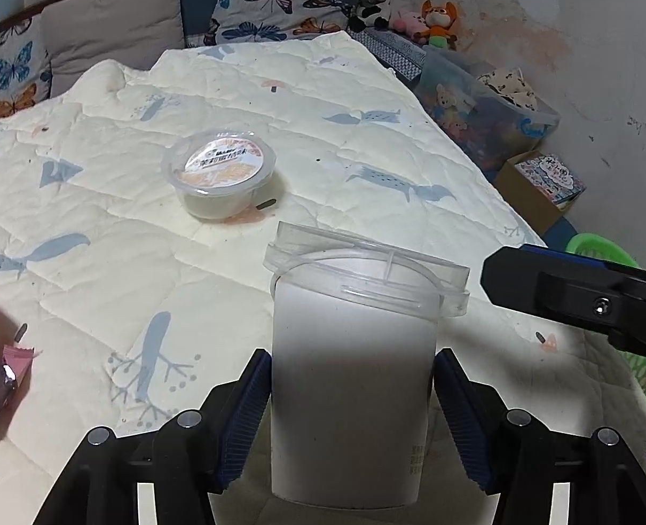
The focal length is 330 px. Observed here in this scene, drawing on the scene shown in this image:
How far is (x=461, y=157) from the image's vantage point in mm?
299

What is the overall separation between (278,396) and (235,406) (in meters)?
0.02

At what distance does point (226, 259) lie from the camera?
18.2cm

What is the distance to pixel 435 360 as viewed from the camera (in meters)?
0.11

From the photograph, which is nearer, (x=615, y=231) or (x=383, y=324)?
(x=383, y=324)

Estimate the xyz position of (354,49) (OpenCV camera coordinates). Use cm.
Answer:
(4.0, -31.0, 40.3)

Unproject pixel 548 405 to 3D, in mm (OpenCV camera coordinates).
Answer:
(137, 88, 154)

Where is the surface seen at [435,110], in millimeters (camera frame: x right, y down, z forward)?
(354, -496, 941)

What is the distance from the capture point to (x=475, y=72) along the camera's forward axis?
89.1 centimetres

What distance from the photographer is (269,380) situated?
0.11m

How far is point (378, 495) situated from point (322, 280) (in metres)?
0.07

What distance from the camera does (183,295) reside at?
6.43 inches

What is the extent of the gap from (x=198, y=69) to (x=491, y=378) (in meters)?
0.42

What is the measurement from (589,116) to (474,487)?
1.08m

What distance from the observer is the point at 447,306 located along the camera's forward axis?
0.11 m

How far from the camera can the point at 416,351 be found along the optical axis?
100 mm

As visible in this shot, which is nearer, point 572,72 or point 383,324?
point 383,324

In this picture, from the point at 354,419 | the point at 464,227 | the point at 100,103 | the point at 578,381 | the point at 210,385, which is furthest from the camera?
the point at 100,103

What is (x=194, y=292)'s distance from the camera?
166 millimetres

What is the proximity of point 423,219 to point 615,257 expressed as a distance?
0.38 m

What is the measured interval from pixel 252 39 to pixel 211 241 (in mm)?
1276

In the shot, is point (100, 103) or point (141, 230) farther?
point (100, 103)

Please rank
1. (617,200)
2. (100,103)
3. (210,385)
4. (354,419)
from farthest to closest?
(617,200)
(100,103)
(210,385)
(354,419)
